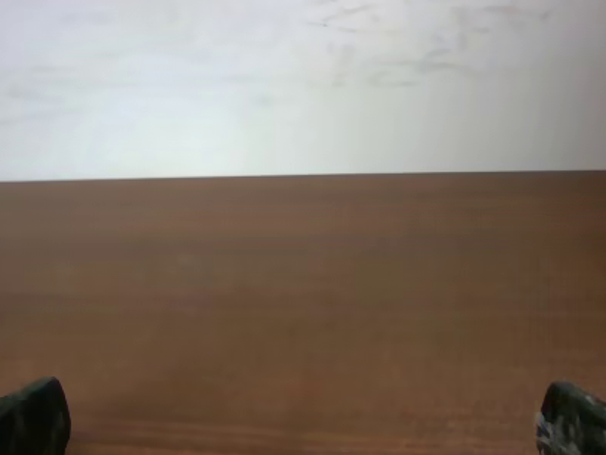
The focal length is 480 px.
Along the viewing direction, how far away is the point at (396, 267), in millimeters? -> 440 mm
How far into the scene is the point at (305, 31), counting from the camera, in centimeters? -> 55.3 cm
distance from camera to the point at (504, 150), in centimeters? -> 60.5 cm
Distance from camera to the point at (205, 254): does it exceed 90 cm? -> nope
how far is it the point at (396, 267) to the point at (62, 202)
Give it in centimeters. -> 41.7 cm
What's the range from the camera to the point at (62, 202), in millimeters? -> 593 mm
